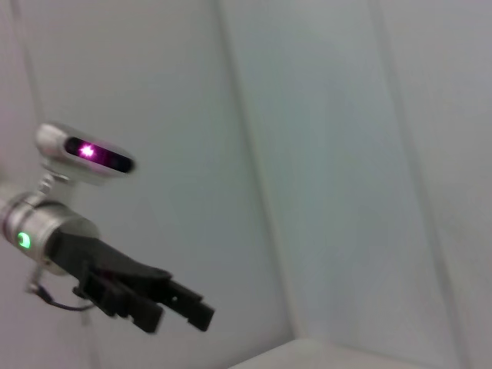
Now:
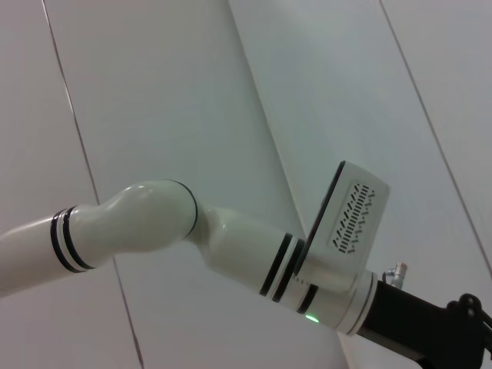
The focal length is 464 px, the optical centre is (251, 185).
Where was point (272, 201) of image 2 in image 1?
[236, 165]
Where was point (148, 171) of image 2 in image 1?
[106, 127]
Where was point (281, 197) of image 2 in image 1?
[246, 161]
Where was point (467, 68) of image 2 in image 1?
[439, 45]
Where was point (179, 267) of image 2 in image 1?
[135, 229]
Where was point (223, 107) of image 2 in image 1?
[190, 62]
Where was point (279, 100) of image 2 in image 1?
[249, 59]
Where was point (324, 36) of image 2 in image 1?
out of view
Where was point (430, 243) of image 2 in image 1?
[387, 221]
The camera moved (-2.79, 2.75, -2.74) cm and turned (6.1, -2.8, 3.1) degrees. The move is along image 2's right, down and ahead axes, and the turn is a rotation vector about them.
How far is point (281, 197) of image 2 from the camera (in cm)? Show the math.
In image 1: (246, 161)
Lens distortion: small
Without the rotation = (246, 161) rotated by (-6.1, 2.8, -3.1) degrees = (269, 210)
Disparity in y = 210 - 197 = 13 px
Pixels from centre = 210 - 185 = 25 px
Depth = (focal length × move down - pixels from centre × move ahead) / disparity = (464 × 2.75 - 25 × (-2.74)) / 13 = (1276 - (-68.5)) / 13 = 1344.5 / 13 = 103.4 cm
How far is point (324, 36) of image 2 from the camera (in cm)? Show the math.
In image 1: out of view, so can't triangulate
Estimated depth ≈ 82.1 cm
